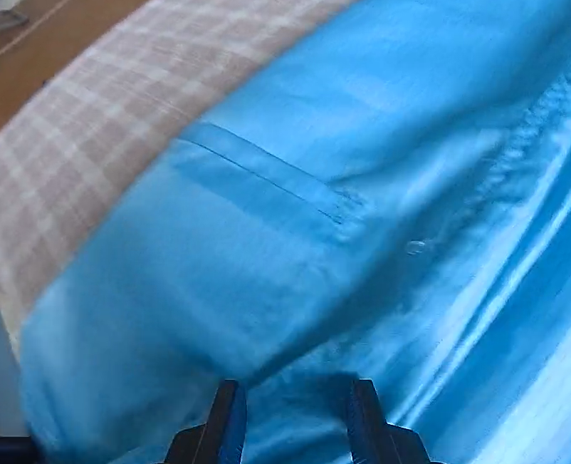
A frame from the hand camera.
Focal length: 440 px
Quick one: the spot at column 397, row 139 nearer the lens than the spot at column 209, row 346?
[a] Yes
[b] No
b
depth of the spot at column 75, row 296
[a] 11.2 in
[b] 6.9 in
b
How much distance separates the camera from the spot at column 546, row 130?
[a] 5.3 in
[b] 2.5 in
[c] 24.5 in
[d] 11.4 in
a
How far does the camera sit from the spot at column 298, row 355?
[a] 4.9 in
[b] 0.6 in
[c] 2.4 in
[d] 1.2 in
a
What distance is there between the spot at column 75, row 296 and the spot at column 546, row 130?
[a] 7.9 in
[b] 13.7 in
a
Out of the spot at column 263, row 326 and the spot at column 383, row 365, which is closer in?
[a] the spot at column 383, row 365
[b] the spot at column 263, row 326
a
Report the point-to-point distance between the spot at column 383, row 365 and the spot at column 209, row 346.
[a] 4.0 in
[b] 2.3 in
[c] 0.8 in
[d] 1.3 in
b
How distant is the spot at column 263, row 326 from the spot at column 298, row 355?
[a] 0.7 in
[b] 0.3 in
[c] 1.5 in
[d] 0.2 in
a
